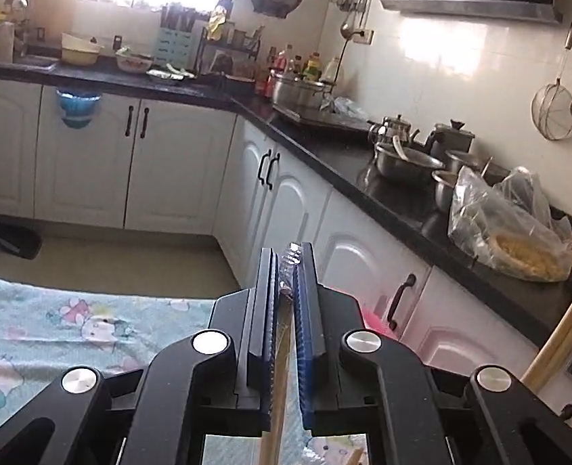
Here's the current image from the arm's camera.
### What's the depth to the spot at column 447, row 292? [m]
0.678

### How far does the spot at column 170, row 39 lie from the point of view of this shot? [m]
1.901

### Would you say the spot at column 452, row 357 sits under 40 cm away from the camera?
No.

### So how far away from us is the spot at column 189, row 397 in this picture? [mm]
67

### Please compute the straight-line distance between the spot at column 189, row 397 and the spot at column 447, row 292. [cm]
68.2

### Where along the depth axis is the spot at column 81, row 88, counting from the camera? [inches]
54.5

